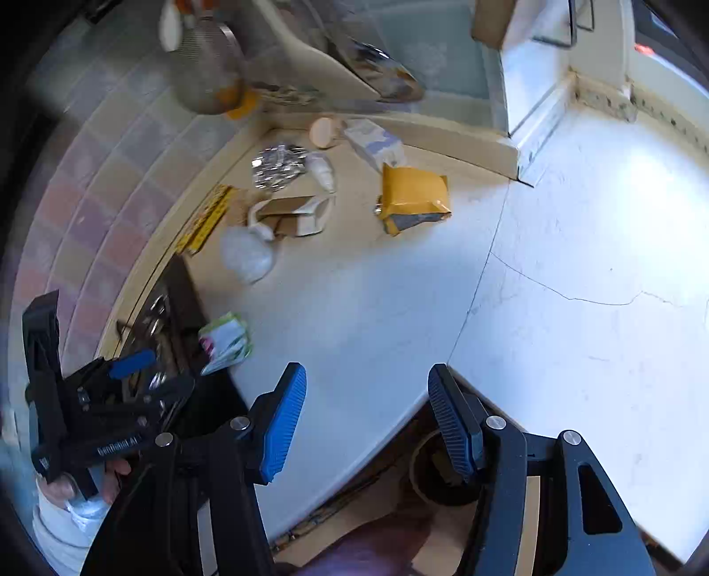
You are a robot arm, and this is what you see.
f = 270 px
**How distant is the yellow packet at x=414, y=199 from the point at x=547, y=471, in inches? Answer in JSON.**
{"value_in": 8.3}

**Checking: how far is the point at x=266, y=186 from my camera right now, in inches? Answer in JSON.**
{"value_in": 14.2}

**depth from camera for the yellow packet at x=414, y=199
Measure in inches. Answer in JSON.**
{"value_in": 8.5}

